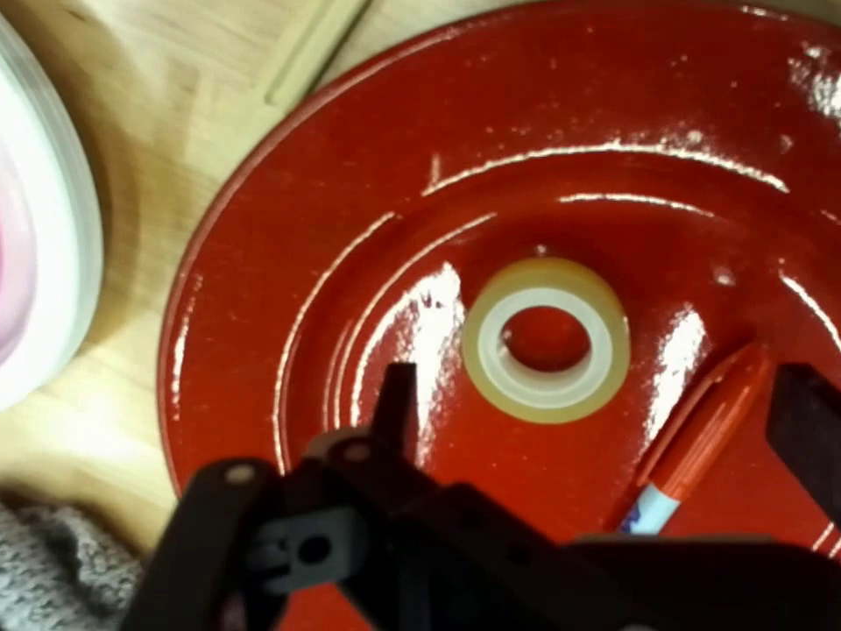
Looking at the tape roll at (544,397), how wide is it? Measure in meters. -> 0.045 m
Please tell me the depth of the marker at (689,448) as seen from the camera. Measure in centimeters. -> 18.7 cm
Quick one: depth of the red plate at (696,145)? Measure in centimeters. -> 15.1 cm
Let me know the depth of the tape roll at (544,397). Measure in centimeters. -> 18.2 cm
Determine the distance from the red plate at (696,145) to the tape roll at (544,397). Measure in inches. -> 3.0 in
